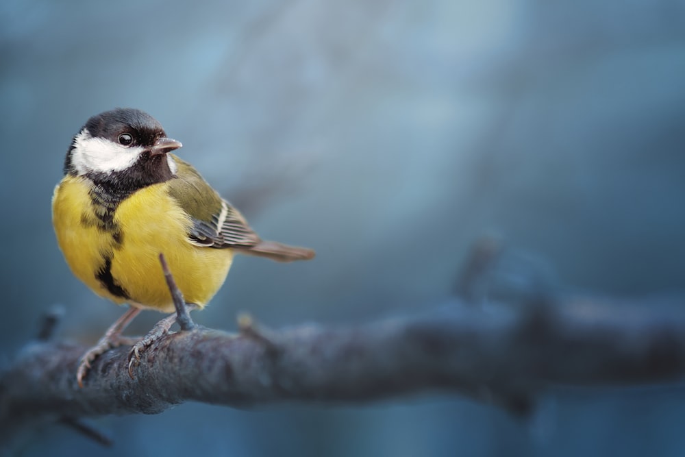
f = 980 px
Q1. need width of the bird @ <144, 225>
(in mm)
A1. Roughly 62 millimeters.

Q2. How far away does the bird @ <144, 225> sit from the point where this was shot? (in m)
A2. Roughly 0.273 meters.

